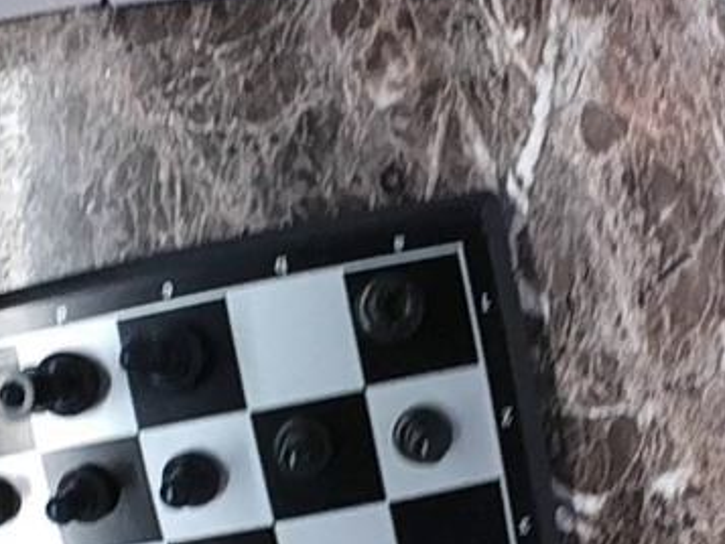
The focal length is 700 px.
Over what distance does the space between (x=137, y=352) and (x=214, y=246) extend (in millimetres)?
35

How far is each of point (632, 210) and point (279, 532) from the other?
0.14 metres

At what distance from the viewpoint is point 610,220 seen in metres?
0.20

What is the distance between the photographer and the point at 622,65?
20.9 cm

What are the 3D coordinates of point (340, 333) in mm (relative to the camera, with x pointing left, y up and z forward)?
(6, -16, 183)

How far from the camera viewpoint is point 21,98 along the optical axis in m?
0.20

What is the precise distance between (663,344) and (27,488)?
0.20 m

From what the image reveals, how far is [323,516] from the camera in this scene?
0.18m

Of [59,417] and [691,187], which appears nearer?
[59,417]

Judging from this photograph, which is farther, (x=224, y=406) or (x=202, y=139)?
(x=202, y=139)

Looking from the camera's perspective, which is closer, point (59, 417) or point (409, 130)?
point (59, 417)

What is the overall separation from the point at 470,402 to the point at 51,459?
0.12 metres

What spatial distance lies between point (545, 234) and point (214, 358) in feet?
0.34

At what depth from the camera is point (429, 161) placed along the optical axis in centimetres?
20.5

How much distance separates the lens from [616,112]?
0.21m

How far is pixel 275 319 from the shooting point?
18.3 centimetres

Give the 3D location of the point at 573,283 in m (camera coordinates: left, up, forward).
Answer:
(-0.063, -0.003, 0.203)

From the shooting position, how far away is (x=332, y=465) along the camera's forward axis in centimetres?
18.0

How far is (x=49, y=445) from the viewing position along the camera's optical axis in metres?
0.18

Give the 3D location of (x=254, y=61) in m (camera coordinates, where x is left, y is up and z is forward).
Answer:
(0.033, 0.065, 0.206)

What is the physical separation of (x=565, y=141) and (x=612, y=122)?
0.02 metres
